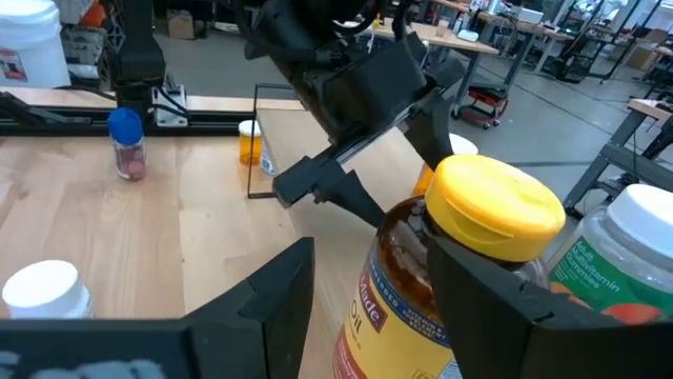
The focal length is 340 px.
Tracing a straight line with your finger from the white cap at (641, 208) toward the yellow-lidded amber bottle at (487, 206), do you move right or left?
Left.
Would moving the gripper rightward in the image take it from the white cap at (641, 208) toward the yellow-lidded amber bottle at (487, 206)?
No.
